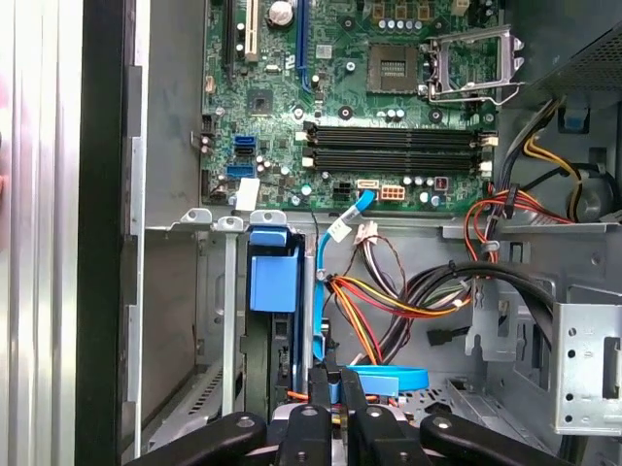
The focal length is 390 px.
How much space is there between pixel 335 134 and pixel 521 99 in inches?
6.03

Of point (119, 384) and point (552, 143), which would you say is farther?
point (552, 143)

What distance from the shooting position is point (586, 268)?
0.20m

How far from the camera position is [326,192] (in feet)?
1.05

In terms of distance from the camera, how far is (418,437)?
10.4 centimetres

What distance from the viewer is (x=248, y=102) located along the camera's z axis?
0.32 metres

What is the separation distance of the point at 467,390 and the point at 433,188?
175 mm

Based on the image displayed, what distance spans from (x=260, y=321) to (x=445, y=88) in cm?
24.3

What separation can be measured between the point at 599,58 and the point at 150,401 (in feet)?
1.13

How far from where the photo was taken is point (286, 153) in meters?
0.32

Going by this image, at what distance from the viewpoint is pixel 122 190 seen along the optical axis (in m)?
0.17

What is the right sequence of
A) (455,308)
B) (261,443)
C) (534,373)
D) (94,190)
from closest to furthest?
(261,443)
(94,190)
(455,308)
(534,373)

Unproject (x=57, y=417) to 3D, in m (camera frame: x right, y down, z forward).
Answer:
(-0.232, 0.165, 0.348)

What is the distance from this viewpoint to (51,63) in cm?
34.2

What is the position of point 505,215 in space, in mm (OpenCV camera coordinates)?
(153, -18, 299)

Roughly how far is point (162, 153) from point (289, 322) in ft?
0.46

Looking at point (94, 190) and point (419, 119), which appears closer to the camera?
point (94, 190)

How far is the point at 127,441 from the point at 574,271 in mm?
248

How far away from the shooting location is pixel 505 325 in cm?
27.7

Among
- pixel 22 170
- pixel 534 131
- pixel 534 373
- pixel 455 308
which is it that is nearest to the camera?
pixel 455 308

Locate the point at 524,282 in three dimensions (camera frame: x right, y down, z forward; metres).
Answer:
(0.133, 0.027, 0.238)

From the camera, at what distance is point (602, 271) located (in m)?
0.19

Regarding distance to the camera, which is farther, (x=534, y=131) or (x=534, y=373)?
(x=534, y=373)
